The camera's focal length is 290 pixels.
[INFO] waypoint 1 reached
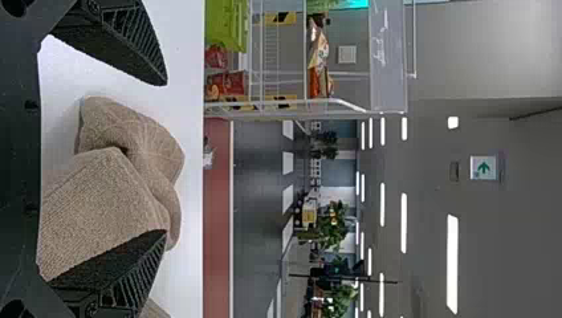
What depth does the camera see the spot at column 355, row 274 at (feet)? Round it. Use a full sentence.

The range from the camera to the spot at column 355, row 274 is 22 feet.

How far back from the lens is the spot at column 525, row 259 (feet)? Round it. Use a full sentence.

The spot at column 525, row 259 lies at roughly 8 feet from the camera.

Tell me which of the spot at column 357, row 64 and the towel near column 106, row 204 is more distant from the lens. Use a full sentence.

Ranking the spot at column 357, row 64 and the towel near column 106, row 204 by depth, the farther comes out as the spot at column 357, row 64.

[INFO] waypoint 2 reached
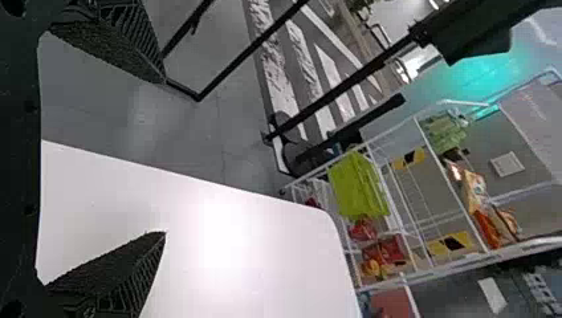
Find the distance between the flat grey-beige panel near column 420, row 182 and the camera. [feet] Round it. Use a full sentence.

The distance between the camera and the flat grey-beige panel near column 420, row 182 comes out to 7 feet.

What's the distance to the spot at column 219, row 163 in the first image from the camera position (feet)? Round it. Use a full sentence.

From the look of it, the spot at column 219, row 163 in the first image is 9 feet from the camera.

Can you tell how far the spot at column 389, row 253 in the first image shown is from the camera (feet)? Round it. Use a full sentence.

The depth of the spot at column 389, row 253 in the first image shown is 24 feet.

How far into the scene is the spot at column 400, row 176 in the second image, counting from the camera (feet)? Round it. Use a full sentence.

Seen from the camera, the spot at column 400, row 176 in the second image lies at a depth of 7 feet.

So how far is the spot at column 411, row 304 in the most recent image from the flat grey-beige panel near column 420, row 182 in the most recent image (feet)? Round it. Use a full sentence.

The flat grey-beige panel near column 420, row 182 in the most recent image lies at a distance from the spot at column 411, row 304 in the most recent image of about 4 feet.

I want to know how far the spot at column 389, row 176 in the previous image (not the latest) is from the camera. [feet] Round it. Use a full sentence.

The z-distance from the camera to the spot at column 389, row 176 in the previous image (not the latest) is 25 feet.

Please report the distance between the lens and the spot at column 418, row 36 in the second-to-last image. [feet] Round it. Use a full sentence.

Along the camera's viewing axis, the spot at column 418, row 36 in the second-to-last image is 7 feet out.

